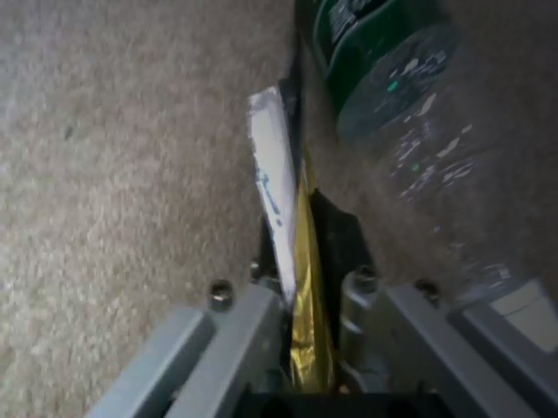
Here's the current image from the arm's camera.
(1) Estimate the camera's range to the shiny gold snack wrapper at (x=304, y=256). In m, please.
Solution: approx. 0.099m
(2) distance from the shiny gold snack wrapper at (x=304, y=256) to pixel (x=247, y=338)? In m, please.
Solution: approx. 0.037m
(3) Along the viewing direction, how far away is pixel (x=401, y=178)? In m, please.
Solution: approx. 0.128m
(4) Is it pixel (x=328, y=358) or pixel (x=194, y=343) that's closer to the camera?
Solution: pixel (x=194, y=343)
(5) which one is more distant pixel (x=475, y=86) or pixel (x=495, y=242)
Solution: pixel (x=475, y=86)
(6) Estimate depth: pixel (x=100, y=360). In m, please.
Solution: approx. 0.110m
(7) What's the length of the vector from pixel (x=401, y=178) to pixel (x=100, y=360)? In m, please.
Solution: approx. 0.139m
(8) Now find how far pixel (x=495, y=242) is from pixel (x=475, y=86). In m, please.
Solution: approx. 0.081m
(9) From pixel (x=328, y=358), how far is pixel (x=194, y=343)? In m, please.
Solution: approx. 0.048m
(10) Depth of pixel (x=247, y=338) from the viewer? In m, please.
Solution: approx. 0.068m
